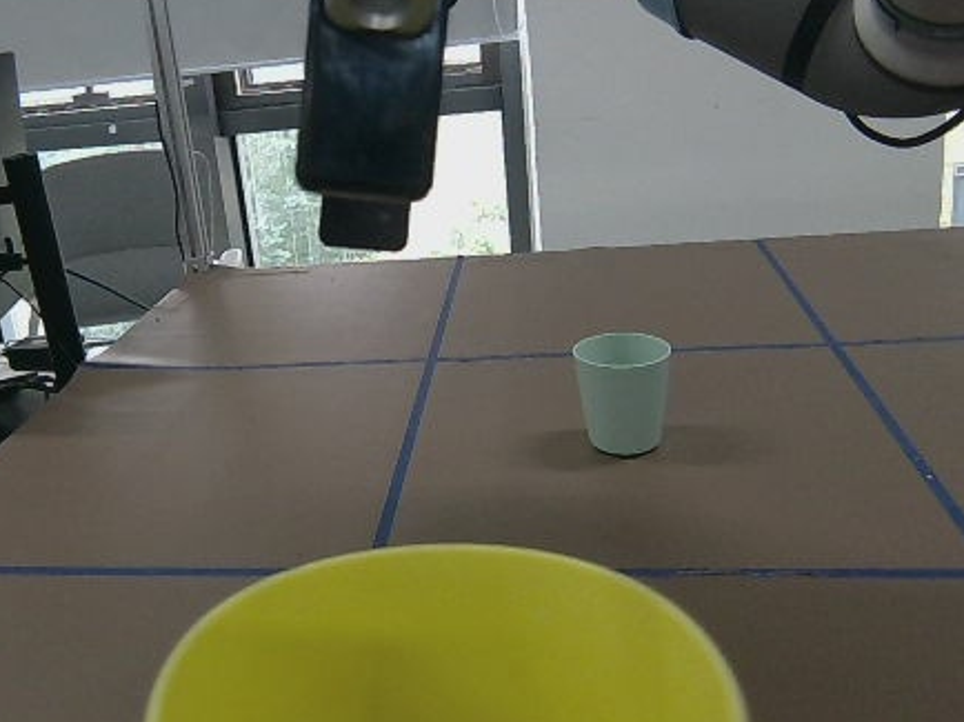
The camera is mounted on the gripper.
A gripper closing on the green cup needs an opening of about 7 centimetres.
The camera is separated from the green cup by 82 centimetres.
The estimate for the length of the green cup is 10 centimetres.
